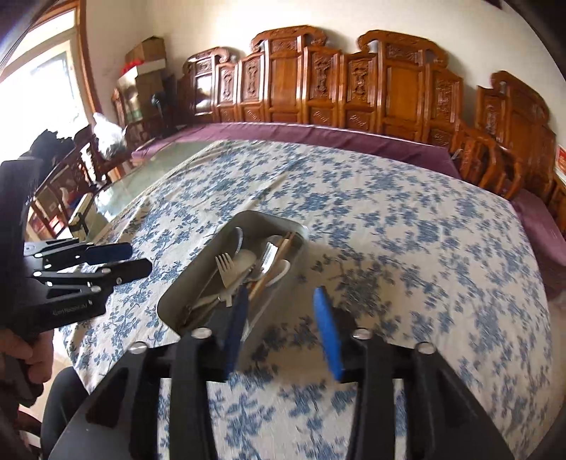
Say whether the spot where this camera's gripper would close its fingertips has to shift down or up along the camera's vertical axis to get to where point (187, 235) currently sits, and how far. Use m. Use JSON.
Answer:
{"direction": "up", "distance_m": 0.044}

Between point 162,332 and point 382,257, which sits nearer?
point 162,332

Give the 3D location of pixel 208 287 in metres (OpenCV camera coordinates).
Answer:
(-0.106, 0.070, 0.296)

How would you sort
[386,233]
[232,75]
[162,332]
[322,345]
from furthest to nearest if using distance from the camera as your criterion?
[232,75] > [386,233] > [162,332] > [322,345]

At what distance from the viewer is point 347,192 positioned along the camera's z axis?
0.439 m

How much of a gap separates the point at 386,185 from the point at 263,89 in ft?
3.852

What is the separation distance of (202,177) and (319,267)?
1.366ft

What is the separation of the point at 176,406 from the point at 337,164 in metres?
0.572

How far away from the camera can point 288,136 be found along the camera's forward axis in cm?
101.3

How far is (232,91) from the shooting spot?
127.0 cm

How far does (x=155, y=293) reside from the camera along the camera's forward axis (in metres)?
0.299

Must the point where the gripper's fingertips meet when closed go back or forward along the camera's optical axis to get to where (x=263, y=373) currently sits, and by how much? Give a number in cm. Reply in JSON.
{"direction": "forward", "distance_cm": 8.4}

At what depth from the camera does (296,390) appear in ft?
0.644

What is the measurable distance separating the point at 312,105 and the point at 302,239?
1.124 meters

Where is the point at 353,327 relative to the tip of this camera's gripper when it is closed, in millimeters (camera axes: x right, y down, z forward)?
(31, 3, -40)

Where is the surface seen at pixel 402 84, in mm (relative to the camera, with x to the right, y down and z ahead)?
(639, -821, 806)

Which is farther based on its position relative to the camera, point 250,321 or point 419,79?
point 419,79

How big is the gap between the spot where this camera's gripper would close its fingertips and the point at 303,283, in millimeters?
170

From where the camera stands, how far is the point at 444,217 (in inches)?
14.26

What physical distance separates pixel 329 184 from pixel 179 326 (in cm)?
39.9

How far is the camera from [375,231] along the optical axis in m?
0.353

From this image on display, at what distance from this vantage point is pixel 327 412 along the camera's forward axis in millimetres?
174

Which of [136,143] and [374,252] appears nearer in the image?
[374,252]

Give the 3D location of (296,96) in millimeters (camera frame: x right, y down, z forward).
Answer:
(92, -863, 1112)

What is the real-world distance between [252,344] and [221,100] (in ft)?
5.419

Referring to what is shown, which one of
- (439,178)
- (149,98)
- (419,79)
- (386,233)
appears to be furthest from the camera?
(149,98)

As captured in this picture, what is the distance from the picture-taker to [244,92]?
1.238 m
